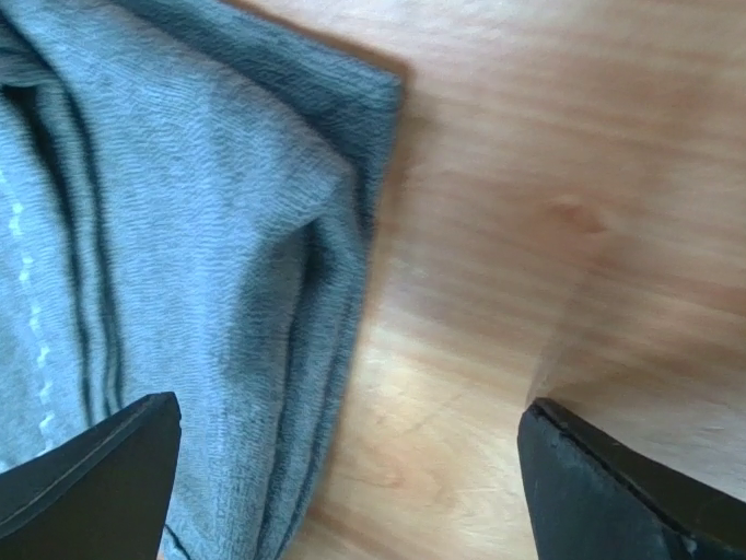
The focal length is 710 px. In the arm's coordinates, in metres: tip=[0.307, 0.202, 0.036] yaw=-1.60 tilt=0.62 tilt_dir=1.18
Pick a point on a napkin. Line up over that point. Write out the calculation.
Napkin: at (150, 216)
Where the gripper would land: (402, 347)
Gap right in the image: about -0.071 m
Gap up in the image: about 0.018 m
Image right, in the arm's axes = (cos(yaw), sin(yaw)) = (cos(-1.60), sin(-1.60)) = (-0.029, -1.000)
Image up, in the arm's axes = (-sin(yaw), cos(yaw)) = (1.000, -0.029)
Move = gap right * image right + gap up * image up = -0.071 * (-0.029, -1.000) + 0.018 * (1.000, -0.029) = (0.020, 0.070) m
Goal = tip + move = (0.307, 0.202) + (0.020, 0.070) = (0.327, 0.272) m
Length of the move = sqrt(0.020^2 + 0.070^2) = 0.073 m
Lined up to begin with (within 0.02 m)? 0.073 >= 0.02, so no
